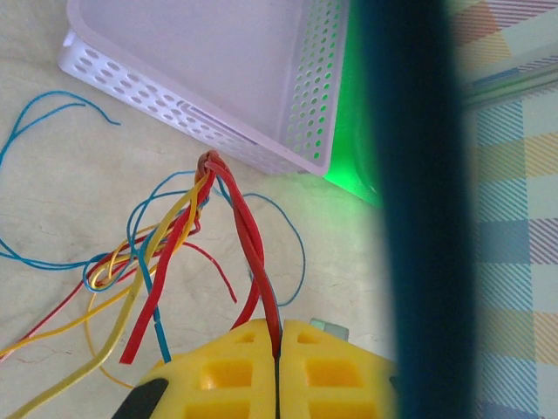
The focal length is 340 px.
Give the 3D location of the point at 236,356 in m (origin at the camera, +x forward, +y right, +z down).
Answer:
(0.072, -0.008, 0.031)

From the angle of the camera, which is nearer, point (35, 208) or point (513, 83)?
point (35, 208)

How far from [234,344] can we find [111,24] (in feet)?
1.046

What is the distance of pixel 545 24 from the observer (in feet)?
1.944

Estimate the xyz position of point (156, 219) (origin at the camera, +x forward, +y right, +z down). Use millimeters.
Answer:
(312, -107, 8)

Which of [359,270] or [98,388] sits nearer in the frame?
[98,388]

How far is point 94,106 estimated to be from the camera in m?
0.282

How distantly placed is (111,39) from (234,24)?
0.151 metres

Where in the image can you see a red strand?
[254, 253]

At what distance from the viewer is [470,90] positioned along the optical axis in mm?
779

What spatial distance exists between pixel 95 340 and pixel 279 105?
0.323m

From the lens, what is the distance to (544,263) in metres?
0.635

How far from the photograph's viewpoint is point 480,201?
2.424 feet

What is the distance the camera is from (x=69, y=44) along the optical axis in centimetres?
22.6

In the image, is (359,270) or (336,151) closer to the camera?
(336,151)

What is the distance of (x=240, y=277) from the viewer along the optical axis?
372 mm

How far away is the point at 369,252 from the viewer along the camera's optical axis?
1.815ft

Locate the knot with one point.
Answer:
(210, 162)

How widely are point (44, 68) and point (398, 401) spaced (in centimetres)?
31.5
